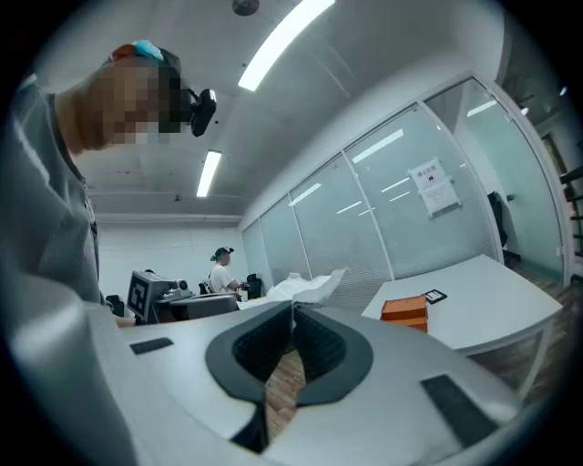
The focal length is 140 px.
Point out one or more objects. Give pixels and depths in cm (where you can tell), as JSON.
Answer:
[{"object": "sheet", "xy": [307, 285]}, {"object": "box", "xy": [405, 312], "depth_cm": 52.2}]

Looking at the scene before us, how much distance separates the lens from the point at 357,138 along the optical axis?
4.520 ft

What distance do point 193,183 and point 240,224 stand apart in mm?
1690

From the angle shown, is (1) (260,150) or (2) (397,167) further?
(1) (260,150)

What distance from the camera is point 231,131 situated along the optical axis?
2.136m

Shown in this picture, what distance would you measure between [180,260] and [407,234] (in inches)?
170.70

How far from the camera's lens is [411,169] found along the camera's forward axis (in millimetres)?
1032

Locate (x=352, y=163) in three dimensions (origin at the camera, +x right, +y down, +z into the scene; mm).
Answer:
(729, -833, 1496)

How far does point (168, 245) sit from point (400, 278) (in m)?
4.567

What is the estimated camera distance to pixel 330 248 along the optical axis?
5.879ft

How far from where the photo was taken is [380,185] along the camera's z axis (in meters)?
1.284

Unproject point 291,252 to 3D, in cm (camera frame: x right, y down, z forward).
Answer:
(-1.4, 35.7, 235.8)

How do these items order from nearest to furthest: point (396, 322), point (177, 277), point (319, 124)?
point (396, 322)
point (319, 124)
point (177, 277)

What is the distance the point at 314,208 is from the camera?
195.5 centimetres

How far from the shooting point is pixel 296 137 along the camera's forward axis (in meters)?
2.129

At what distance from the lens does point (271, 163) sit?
268.1cm

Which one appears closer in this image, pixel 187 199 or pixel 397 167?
pixel 397 167

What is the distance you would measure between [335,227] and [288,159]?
4.898 ft
